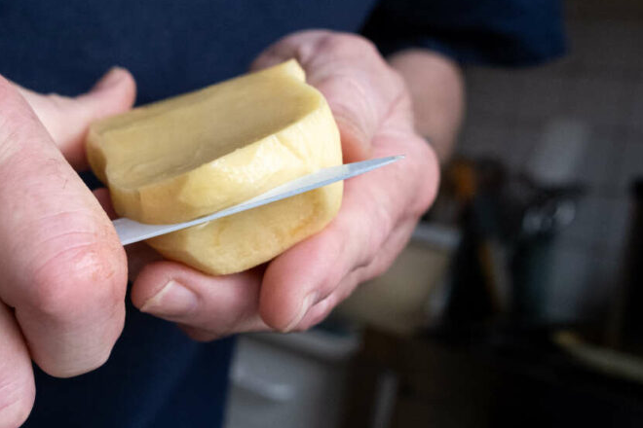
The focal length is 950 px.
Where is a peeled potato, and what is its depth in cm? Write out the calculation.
Position in the image: (223, 165)
Edge pixels: (104, 181), (340, 150)
Span in pixels = √((340 − 104)² + (181 − 150)²) = 238 px
True span ≈ 6.9 cm
Distance from the camera = focal length × true span / span in pixels = 950 × 6.9 / 238 = 27.5 cm
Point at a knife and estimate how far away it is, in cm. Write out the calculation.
Position in the image: (276, 194)
Edge pixels: (121, 237), (401, 156)
Span in pixels = √((401 − 121)² + (237 − 156)²) = 291 px
True span ≈ 8.0 cm
Distance from the camera = focal length × true span / span in pixels = 950 × 8.0 / 291 = 26.1 cm
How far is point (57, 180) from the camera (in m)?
0.221
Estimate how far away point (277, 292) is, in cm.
26.6
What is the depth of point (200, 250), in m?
0.270
